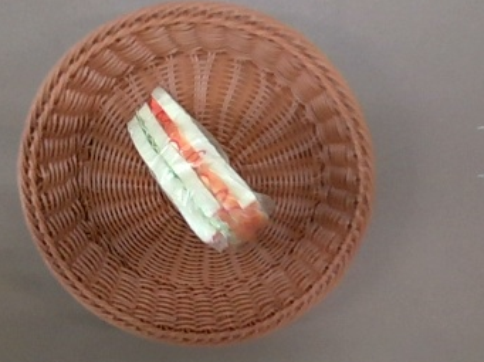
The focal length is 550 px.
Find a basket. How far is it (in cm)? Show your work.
Location: (253, 81)
Edges: (20, 173), (372, 173)
Size in the image = 372 − 20 = 352 px
True size ≈ 28.7 cm
Depth = focal length × true size ÷ size in the image = 550 × 28.7 ÷ 352 = 44.8 cm
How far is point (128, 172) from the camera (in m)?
0.495
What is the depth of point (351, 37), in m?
0.468
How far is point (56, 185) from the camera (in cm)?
47.2
